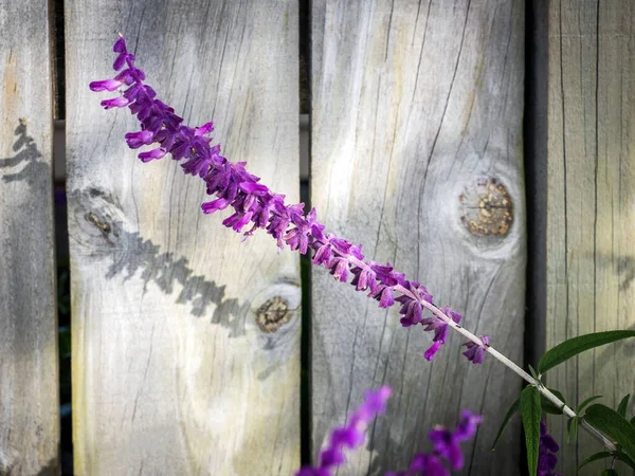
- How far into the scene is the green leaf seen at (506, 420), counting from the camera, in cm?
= 40.1
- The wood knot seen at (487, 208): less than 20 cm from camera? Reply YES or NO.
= NO
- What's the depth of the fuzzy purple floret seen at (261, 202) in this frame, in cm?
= 38.1
